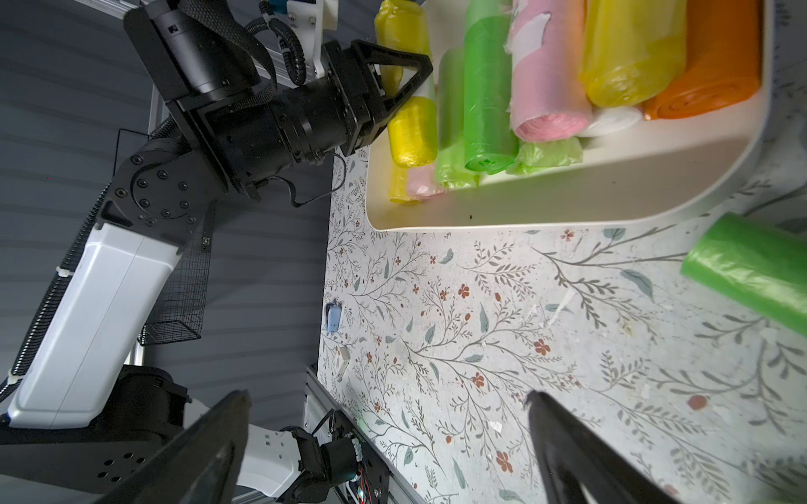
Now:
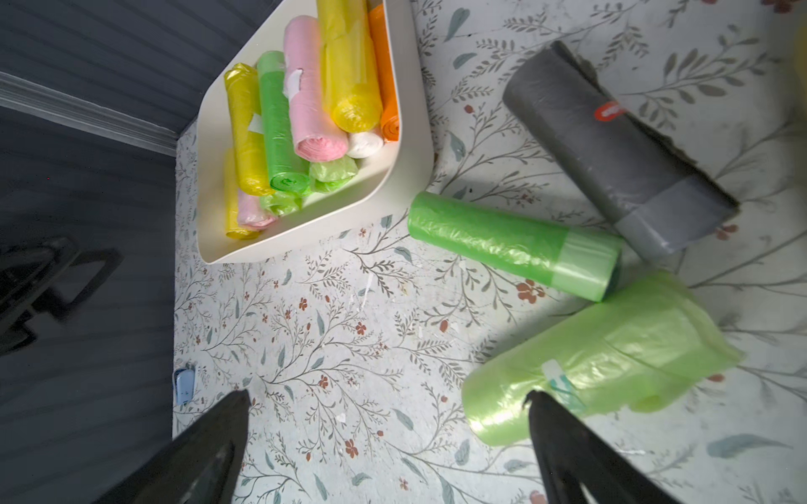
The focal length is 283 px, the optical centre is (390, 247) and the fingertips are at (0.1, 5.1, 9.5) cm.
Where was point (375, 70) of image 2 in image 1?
[686, 9]
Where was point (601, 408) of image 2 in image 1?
out of view
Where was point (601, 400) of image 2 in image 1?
out of view
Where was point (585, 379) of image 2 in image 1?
out of view
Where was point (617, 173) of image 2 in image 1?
out of view
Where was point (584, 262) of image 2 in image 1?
out of view
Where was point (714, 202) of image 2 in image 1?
out of view
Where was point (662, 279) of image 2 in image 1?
out of view
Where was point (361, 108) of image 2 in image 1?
[649, 76]
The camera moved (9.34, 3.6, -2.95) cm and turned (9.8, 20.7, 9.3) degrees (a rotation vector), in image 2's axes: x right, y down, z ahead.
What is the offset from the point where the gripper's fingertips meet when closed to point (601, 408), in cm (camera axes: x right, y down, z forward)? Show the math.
Same point in image 1: out of view, so can't triangulate
Estimated depth ≈ 15.8 cm
Right of the camera ≈ 11.8 cm
Down from the camera ≈ 8.4 cm
Offset = (right, down, depth) − fingertips = (11.8, 8.4, 15.8) − (0.1, 5.1, 9.5) = (11.7, 3.3, 6.3) cm
Between the fingers? no
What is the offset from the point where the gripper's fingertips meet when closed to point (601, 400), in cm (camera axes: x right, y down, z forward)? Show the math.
Same point in image 1: out of view, so can't triangulate
Estimated depth ≈ 15.6 cm
Right of the camera ≈ 11.6 cm
Down from the camera ≈ 7.9 cm
Offset = (right, down, depth) − fingertips = (11.6, 7.9, 15.6) − (0.1, 5.1, 9.5) = (11.5, 2.8, 6.1) cm
Between the fingers? no
